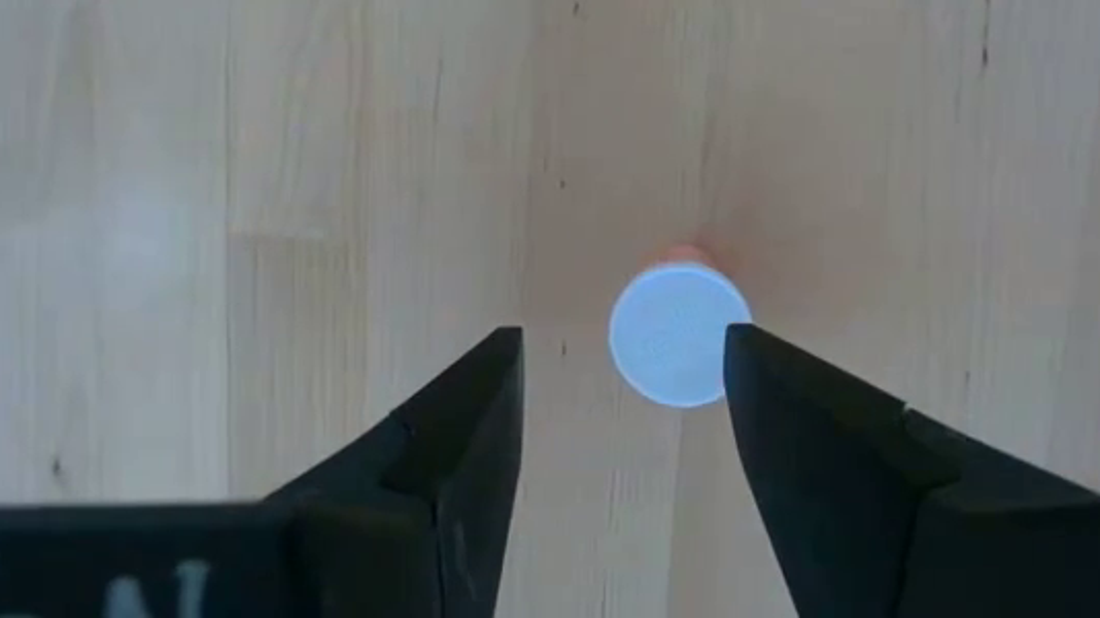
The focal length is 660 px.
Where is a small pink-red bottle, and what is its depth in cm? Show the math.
Position in the image: (678, 332)
Edge pixels: (629, 382), (734, 286)
Size in the image = √((734 − 629)² + (382 − 286)²) = 142 px
Physical size ≈ 2.7 cm
Distance = focal length × physical size ÷ size in the image = 660 × 2.7 ÷ 142 = 12.5 cm
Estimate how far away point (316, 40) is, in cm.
19.2
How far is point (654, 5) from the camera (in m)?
0.174
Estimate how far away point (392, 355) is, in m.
0.198
